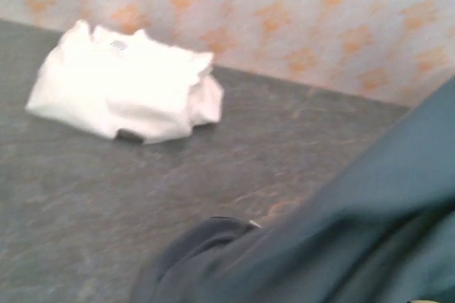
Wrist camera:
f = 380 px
At full length, the cloth located at [108, 83] measures close to 242 mm.
